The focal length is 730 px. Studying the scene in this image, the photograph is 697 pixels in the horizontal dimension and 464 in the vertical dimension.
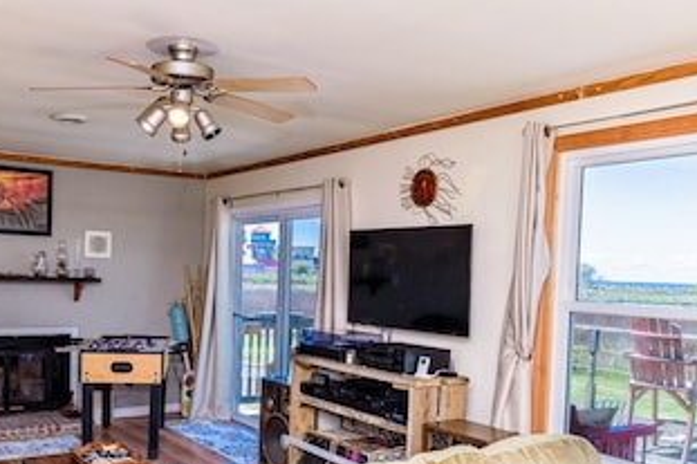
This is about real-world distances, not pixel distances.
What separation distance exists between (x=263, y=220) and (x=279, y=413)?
1995 mm

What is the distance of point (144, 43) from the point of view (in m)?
3.14

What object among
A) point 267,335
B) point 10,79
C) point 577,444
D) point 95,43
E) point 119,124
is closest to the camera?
point 577,444

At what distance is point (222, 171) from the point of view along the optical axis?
22.9ft

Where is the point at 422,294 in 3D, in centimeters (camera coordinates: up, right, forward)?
(-40, 44, 459)

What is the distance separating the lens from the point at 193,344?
274 inches

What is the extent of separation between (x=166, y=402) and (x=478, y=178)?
4.04 metres

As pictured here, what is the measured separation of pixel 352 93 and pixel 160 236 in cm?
361

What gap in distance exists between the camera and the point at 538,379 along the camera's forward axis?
3.96m

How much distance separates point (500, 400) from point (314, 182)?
2.45 m

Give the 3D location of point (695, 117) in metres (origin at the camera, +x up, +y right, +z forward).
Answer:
(0.48, 1.49, 3.42)

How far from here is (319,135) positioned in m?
5.24

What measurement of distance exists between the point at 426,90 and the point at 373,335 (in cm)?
181

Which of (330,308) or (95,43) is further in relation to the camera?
(330,308)

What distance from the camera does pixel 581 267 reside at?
3926 mm

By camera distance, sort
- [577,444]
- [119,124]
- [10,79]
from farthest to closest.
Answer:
[119,124] → [10,79] → [577,444]

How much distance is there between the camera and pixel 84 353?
5089mm

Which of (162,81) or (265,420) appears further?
(265,420)

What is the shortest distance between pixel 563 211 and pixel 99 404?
460 centimetres

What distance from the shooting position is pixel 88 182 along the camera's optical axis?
21.6ft

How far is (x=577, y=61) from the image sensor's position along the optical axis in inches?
136

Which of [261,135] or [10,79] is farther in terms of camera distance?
[261,135]

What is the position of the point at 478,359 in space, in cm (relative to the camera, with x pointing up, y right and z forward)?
(-75, 74, 430)
